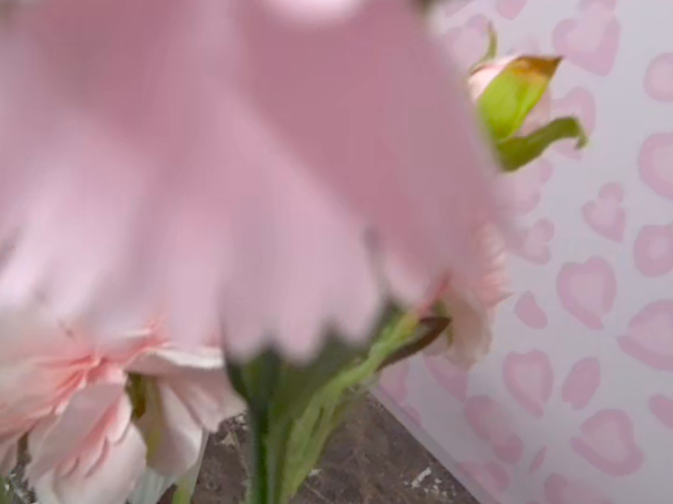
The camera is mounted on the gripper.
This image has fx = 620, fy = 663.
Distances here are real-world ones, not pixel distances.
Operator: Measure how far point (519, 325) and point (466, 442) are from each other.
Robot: 5.9 inches
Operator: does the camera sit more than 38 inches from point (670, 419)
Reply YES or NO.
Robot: NO
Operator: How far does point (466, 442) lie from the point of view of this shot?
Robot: 29.4 inches
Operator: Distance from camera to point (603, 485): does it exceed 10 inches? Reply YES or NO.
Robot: YES
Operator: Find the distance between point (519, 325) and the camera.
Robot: 27.2 inches
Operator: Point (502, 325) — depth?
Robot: 27.7 inches
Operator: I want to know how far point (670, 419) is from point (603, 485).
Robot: 3.7 inches
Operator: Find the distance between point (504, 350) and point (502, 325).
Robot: 0.9 inches
